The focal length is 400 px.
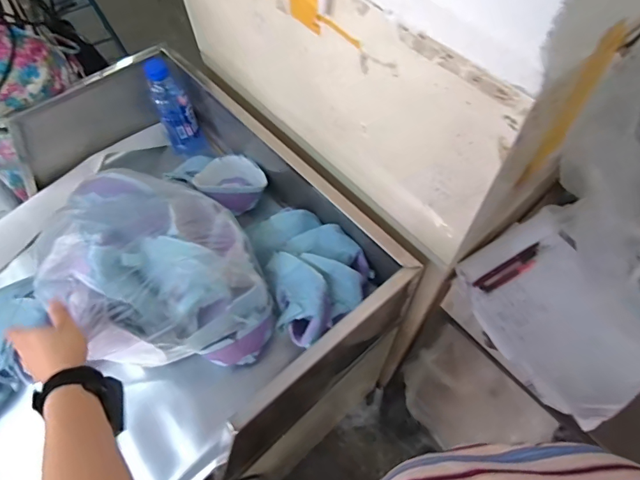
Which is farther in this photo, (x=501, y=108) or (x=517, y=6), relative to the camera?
(x=501, y=108)

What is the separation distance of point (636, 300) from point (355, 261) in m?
0.420

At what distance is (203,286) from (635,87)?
599 millimetres

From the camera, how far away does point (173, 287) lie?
0.559 meters

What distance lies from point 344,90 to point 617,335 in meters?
0.512

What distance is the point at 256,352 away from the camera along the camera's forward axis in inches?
26.12

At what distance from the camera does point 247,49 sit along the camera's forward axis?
673 millimetres

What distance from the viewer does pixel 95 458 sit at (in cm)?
36.6

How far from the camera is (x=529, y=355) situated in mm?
557

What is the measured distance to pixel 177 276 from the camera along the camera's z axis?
56.0 centimetres

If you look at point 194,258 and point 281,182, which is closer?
point 194,258

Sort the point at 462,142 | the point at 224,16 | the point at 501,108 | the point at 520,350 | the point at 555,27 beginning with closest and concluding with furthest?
the point at 555,27 < the point at 501,108 < the point at 462,142 < the point at 520,350 < the point at 224,16

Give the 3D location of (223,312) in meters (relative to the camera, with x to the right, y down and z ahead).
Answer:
(-0.137, 0.104, 0.585)

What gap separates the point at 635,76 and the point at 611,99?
2.14 inches

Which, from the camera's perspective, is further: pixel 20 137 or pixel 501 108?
pixel 20 137

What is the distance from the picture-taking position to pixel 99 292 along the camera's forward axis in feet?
1.748

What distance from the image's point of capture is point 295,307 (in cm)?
63.1

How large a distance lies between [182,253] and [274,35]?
33.6cm

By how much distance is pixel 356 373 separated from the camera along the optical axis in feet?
4.228

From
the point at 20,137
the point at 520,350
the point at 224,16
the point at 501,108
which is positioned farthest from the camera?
the point at 20,137

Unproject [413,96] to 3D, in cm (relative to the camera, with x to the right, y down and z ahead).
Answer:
(10.2, -15.5, 42.9)

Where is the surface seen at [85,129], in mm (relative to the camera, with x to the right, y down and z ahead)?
(-475, -224, 847)

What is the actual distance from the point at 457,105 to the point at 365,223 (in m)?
0.262
